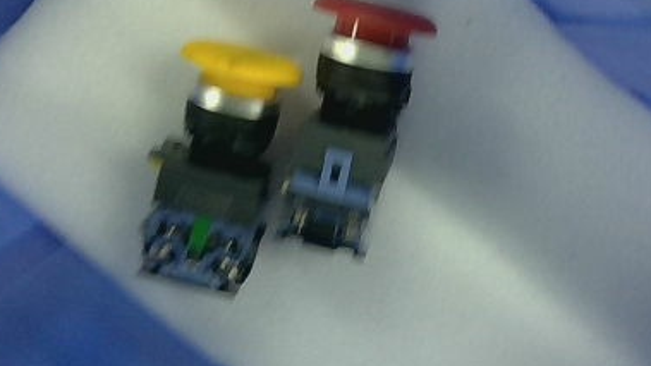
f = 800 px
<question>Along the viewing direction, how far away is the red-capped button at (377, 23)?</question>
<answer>0.240 m</answer>
